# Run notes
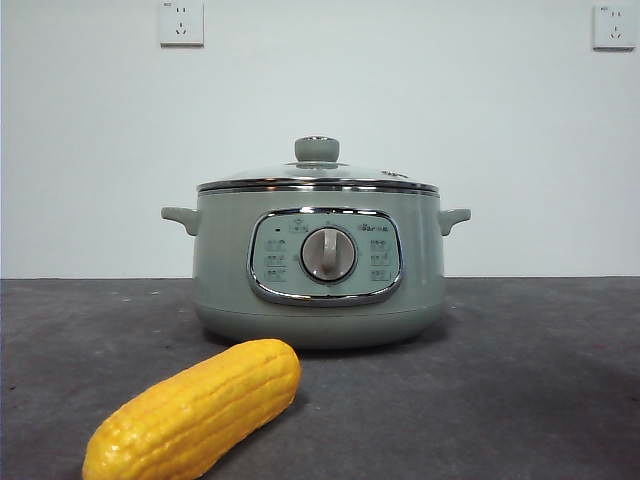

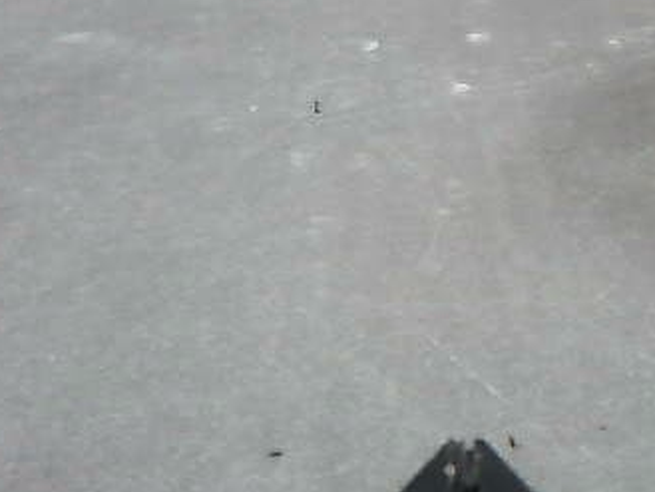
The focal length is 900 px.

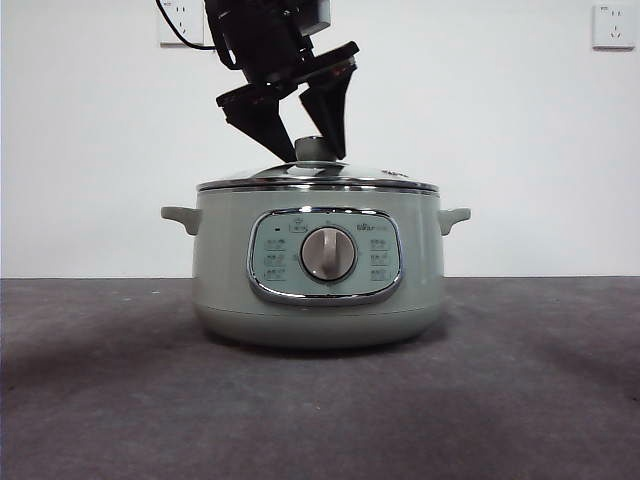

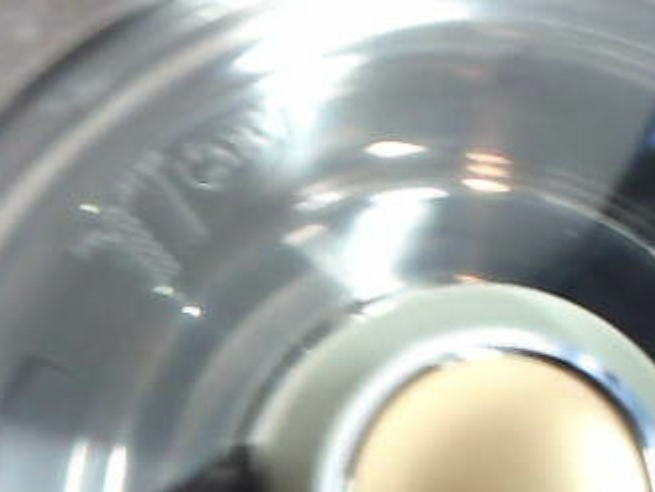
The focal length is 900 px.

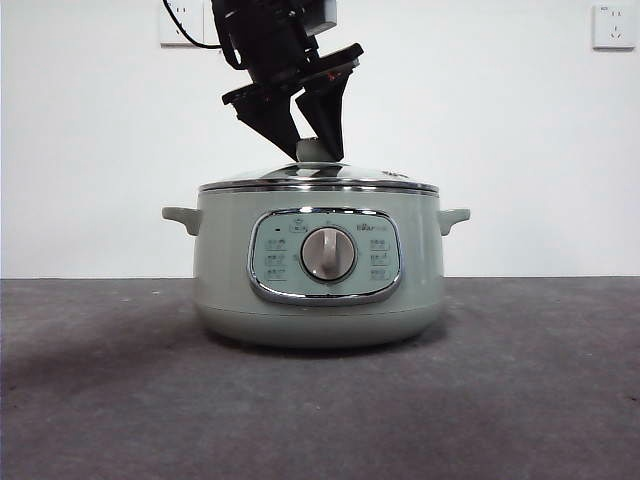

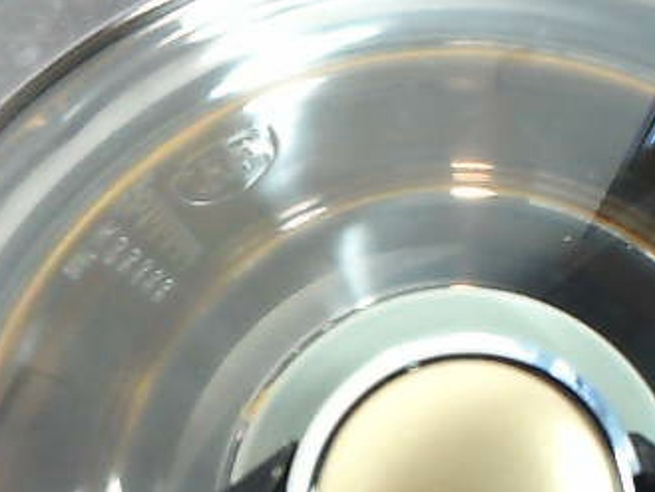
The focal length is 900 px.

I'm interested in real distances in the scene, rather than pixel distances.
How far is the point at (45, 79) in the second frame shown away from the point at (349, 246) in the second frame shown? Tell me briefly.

Roughly 0.259 meters in a straight line.

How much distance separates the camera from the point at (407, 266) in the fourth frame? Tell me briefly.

0.206 meters, roughly.

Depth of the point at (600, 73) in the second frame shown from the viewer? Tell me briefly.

It's 0.473 meters away.

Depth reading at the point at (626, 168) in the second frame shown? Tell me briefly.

About 0.388 meters from the camera.

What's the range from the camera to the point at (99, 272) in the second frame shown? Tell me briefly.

Estimated at 0.369 meters.

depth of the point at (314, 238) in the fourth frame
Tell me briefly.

It's about 0.204 meters away.

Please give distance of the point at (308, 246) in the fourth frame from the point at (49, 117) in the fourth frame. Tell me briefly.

Around 0.057 meters, point to point.

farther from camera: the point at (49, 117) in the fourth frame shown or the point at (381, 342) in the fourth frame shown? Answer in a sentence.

The farther one is the point at (49, 117) in the fourth frame shown.

